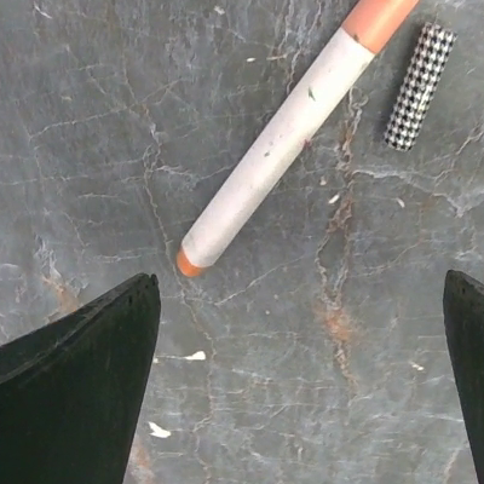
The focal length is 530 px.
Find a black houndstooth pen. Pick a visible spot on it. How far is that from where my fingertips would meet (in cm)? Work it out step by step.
Where the fingertips would meet: pixel (300, 282), depth ≈ 14.9 cm
Black houndstooth pen: pixel (436, 40), depth ≈ 13.6 cm
Forward = object depth - fingertip depth = 13.6 - 14.9 = -1.3 cm
Right of the fingertips ≈ 3.6 cm
Down from the fingertips ≈ -6.5 cm
Total distance = √(forward² + right² + down²) = √((-1.3)² + 3.6² + (-6.5)²) = 7.5 cm
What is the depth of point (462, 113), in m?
0.157
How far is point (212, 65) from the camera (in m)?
0.153
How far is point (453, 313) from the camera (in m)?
0.138
